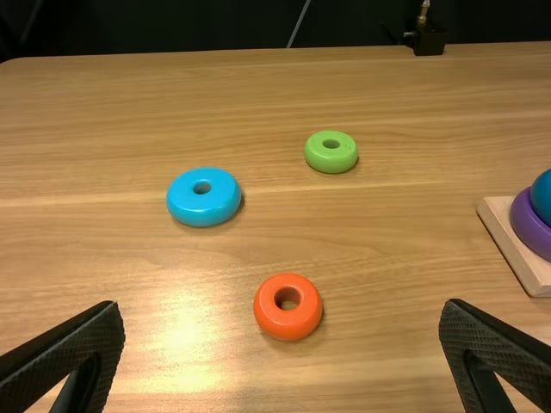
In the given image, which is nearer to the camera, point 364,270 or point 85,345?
point 85,345

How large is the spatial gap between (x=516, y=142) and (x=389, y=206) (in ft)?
0.62

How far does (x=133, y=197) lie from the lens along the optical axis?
30.7 centimetres

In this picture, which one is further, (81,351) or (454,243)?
(454,243)

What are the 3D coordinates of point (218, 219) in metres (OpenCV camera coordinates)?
(-0.049, 0.012, 0.274)

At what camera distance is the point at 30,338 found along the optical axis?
0.21 metres

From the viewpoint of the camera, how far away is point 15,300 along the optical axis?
233 mm

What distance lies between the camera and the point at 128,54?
553 mm

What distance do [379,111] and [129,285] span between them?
0.34 m

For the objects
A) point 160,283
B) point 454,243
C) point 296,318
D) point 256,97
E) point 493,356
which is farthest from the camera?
point 256,97

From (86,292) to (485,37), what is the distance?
0.73 metres

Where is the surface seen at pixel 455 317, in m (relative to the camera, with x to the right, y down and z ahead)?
(0.040, 0.025, 0.076)

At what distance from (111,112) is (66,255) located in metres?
0.23

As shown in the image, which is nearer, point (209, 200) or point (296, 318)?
point (296, 318)

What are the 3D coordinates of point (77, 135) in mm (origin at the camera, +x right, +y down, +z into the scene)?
(-229, -79, 381)

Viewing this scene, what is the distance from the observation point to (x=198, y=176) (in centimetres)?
29.5

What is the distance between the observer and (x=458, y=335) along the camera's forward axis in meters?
0.07

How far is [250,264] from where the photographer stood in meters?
0.25

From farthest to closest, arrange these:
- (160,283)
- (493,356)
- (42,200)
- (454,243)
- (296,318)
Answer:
(42,200) > (454,243) > (160,283) > (296,318) > (493,356)

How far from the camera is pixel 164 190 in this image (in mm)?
313

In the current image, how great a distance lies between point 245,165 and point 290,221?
0.289ft

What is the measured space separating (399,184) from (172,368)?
9.53 inches

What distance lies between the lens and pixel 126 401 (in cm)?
18.7
